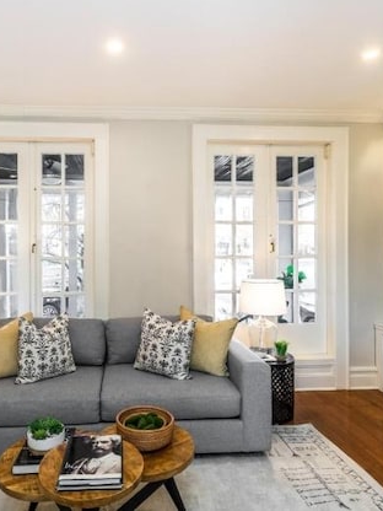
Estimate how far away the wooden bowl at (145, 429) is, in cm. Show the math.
Edge pixels: (115, 425), (176, 425)
Physical span: about 29.1 cm
Span in pixels = 176 - 115 = 61 px
Focal length: about 390 px
Distance from the camera = focal length * physical span / span in pixels = 390 * 29.1 / 61 = 186.0 cm
